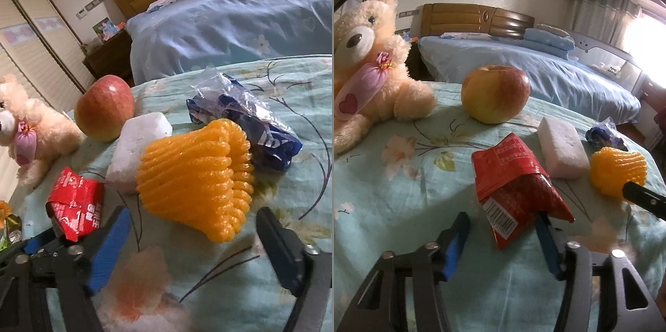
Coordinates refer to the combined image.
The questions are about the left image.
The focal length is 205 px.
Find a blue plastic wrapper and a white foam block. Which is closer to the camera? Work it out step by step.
Blue plastic wrapper: at (254, 126), depth: about 13.0 cm
White foam block: at (138, 146), depth: about 18.4 cm
Comparison: 13.0 < 18.4
Closer: blue plastic wrapper
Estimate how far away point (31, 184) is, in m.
0.308
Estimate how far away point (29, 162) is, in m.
0.295
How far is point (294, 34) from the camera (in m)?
0.332
